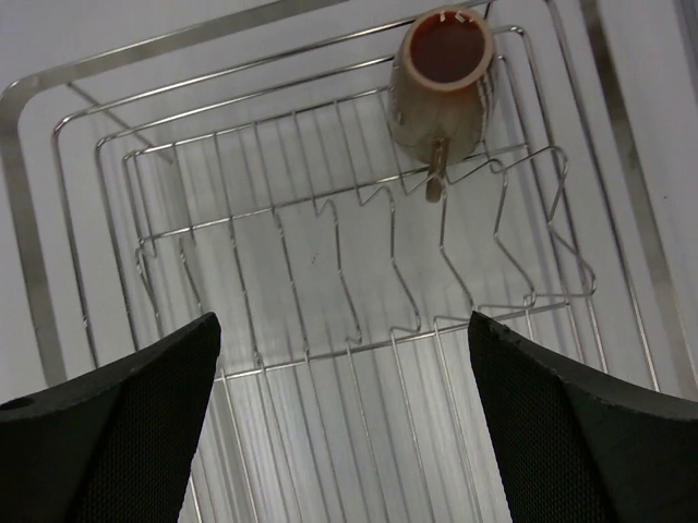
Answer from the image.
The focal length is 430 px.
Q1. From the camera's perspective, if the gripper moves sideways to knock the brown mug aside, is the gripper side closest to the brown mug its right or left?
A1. right

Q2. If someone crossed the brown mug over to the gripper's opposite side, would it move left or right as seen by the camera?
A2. left

